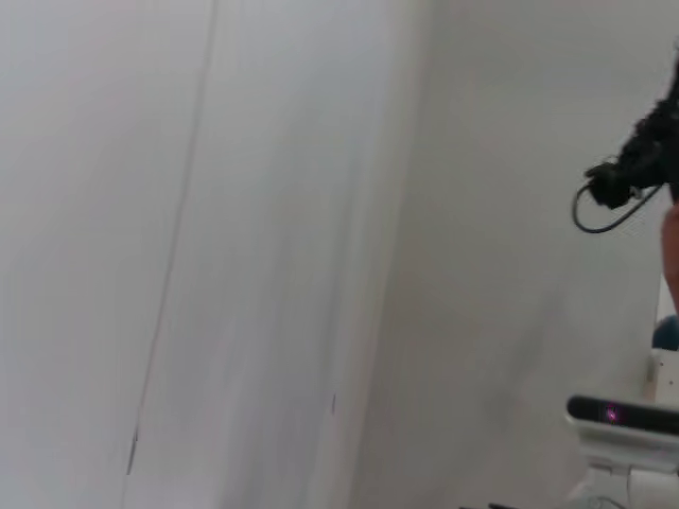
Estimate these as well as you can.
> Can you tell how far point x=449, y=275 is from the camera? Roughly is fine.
173 cm
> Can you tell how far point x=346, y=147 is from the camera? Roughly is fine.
119 cm
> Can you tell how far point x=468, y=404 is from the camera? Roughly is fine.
168 cm
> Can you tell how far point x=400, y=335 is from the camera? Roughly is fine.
174 cm
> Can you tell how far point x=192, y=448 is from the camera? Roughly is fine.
79 cm
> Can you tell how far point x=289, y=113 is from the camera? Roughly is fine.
91 cm
